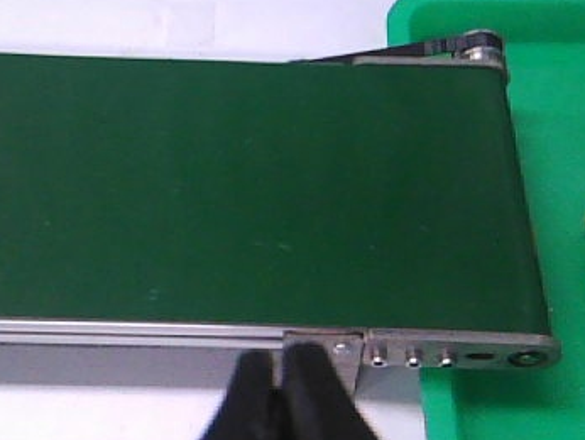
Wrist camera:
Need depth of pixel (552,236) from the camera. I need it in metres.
Roughly 0.446 m from the viewpoint.
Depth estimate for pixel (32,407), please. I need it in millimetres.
Approximately 386 mm.
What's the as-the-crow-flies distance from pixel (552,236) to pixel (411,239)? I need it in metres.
roughly 0.116 m
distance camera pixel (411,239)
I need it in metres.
Depth: 0.367 m.
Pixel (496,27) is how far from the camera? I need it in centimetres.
Approximately 51.3 cm.
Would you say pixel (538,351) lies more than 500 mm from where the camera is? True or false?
False
